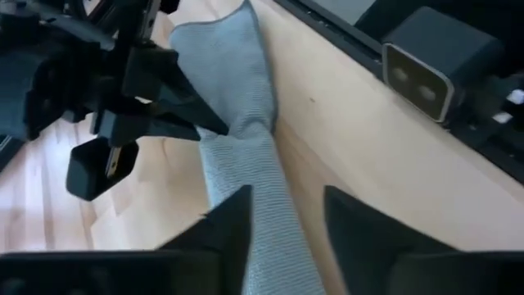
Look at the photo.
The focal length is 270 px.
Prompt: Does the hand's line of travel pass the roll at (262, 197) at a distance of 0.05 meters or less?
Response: yes

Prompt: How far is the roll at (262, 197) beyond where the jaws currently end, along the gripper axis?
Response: About 0.060 meters along the axis.

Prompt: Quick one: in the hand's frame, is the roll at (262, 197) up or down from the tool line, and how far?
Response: Go 0.035 meters down.

